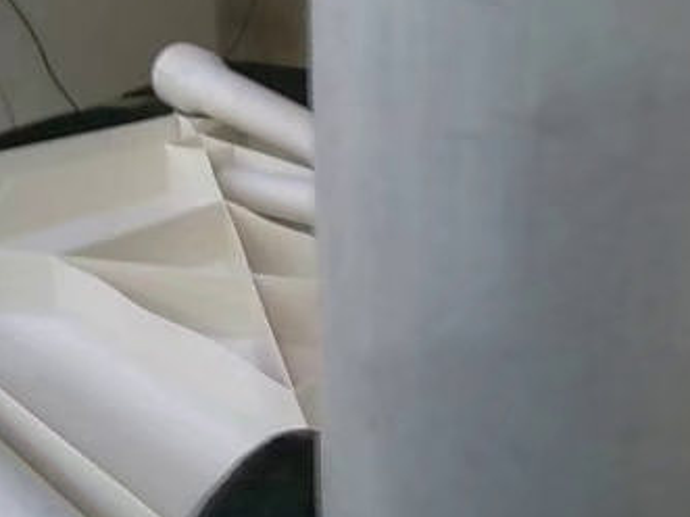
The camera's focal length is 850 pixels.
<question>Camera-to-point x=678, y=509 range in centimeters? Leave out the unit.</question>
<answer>6.1</answer>
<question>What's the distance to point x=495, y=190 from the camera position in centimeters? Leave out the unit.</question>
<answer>5.5</answer>
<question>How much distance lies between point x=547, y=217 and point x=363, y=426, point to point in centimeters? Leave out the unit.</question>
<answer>2.2</answer>
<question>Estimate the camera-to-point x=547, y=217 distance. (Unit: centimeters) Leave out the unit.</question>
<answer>5.5</answer>
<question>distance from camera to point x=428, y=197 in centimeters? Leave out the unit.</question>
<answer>5.7</answer>
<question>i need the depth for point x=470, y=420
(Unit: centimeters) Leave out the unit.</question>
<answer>5.9</answer>
